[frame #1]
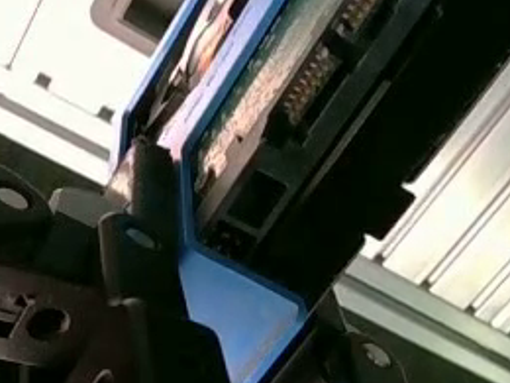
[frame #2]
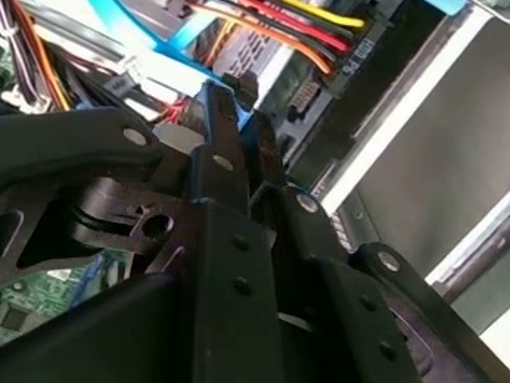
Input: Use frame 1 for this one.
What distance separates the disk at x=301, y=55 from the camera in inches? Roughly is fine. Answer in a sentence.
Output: From the lens, the disk at x=301, y=55 is about 5 inches away.
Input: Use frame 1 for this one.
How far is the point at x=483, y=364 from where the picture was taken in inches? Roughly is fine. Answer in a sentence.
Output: The distance between the lens and the point at x=483, y=364 is 22 inches.
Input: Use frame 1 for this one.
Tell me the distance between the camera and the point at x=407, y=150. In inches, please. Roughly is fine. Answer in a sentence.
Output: Looking through the camera, the point at x=407, y=150 is about 5 inches away.
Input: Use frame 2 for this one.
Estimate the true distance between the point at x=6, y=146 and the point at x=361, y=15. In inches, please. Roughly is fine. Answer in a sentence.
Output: The distance from the point at x=6, y=146 to the point at x=361, y=15 is 4 inches.
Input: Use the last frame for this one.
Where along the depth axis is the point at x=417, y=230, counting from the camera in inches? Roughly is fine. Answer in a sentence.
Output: From where the picture was taken, the point at x=417, y=230 is about 10 inches away.
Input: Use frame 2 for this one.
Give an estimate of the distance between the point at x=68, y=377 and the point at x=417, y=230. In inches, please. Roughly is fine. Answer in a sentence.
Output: The segment joining the point at x=68, y=377 and the point at x=417, y=230 has a length of 8 inches.
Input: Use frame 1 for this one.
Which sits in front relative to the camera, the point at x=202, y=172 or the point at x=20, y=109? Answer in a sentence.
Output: Of the point at x=202, y=172 and the point at x=20, y=109, nearest the camera position is the point at x=202, y=172.
